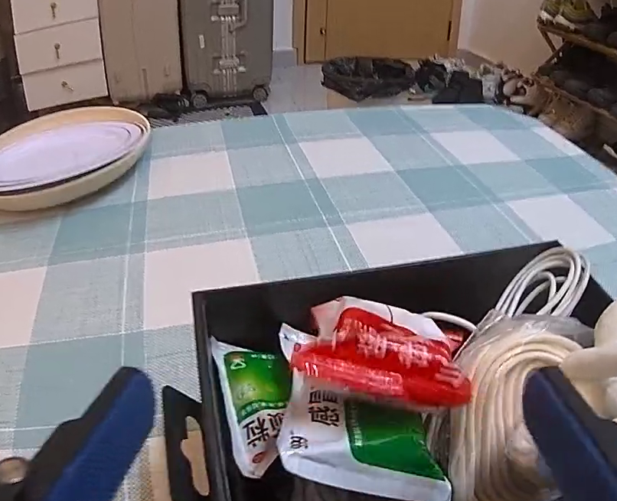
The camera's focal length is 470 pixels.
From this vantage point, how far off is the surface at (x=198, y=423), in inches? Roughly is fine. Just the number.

7

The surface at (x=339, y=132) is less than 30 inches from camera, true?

yes

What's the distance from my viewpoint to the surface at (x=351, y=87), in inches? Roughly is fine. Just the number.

45

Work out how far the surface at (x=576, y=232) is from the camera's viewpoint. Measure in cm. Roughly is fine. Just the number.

35

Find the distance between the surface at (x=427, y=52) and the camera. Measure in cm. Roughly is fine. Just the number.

240

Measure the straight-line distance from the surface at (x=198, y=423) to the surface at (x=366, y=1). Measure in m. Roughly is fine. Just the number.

2.39

